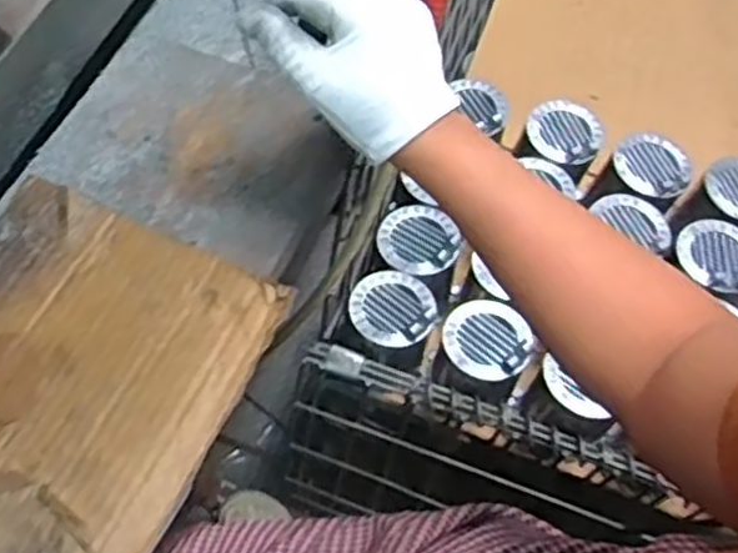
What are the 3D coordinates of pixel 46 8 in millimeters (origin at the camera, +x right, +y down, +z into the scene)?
(-235, -196, 585)

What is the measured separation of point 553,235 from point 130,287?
0.839 ft

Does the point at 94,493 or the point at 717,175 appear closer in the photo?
the point at 94,493

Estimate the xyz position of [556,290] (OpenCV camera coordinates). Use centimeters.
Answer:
(10.1, 0.8, 46.9)

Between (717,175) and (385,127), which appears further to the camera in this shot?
(717,175)

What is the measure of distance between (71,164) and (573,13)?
2.536ft

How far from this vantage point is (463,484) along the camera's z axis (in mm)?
968

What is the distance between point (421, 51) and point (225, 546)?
1.309ft

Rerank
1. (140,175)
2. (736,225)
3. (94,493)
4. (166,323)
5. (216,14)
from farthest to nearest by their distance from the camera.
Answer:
(736,225) → (216,14) → (140,175) → (166,323) → (94,493)

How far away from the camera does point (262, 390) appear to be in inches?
51.65

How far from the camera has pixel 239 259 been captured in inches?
20.96

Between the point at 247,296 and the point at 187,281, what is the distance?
40 mm

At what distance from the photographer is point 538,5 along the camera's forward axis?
1136 mm

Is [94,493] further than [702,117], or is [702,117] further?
[702,117]

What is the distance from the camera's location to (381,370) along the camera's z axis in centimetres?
83.3

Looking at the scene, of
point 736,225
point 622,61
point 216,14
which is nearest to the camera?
point 216,14

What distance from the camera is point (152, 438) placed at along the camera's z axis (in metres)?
0.469

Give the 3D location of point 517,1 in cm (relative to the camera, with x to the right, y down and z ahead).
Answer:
(19.9, -37.3, 115.4)

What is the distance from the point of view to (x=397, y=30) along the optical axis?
482 mm

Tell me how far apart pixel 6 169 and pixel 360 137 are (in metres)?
0.283

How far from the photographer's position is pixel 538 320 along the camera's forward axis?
478mm

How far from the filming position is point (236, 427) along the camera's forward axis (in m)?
1.271

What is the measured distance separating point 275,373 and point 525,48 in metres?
0.611
